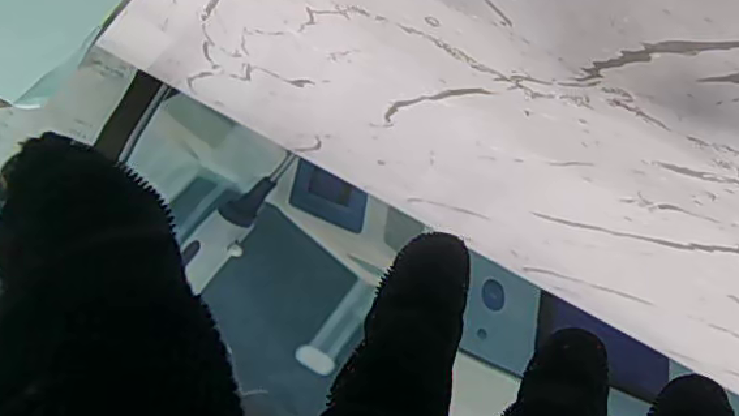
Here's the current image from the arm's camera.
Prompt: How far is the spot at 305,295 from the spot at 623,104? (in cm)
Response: Best guess: 59.0 cm.

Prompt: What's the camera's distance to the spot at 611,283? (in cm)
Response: 35.0 cm or so.

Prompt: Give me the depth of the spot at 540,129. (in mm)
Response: It's roughly 223 mm from the lens.

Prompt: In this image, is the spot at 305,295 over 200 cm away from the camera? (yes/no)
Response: no

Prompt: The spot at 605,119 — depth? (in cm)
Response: 18.5 cm, roughly.

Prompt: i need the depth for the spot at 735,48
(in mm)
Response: Estimated at 124 mm.

